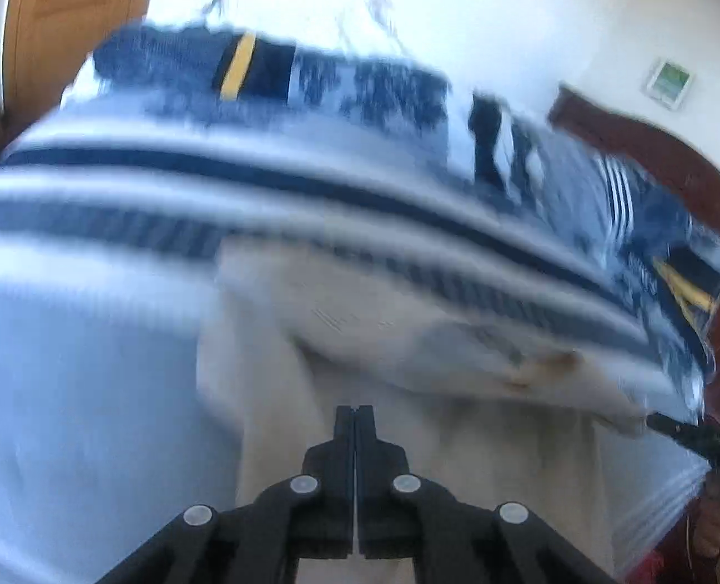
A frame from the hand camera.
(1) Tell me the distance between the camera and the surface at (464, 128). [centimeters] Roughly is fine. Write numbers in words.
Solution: Eighty centimetres
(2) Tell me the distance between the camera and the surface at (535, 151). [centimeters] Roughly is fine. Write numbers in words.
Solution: Seventy-seven centimetres
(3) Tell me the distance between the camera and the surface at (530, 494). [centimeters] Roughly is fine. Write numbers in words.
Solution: Twenty-seven centimetres
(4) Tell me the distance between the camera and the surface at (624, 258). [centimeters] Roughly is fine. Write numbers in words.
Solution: Eighty-three centimetres
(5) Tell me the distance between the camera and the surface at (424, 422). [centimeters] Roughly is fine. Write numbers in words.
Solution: Twenty-eight centimetres
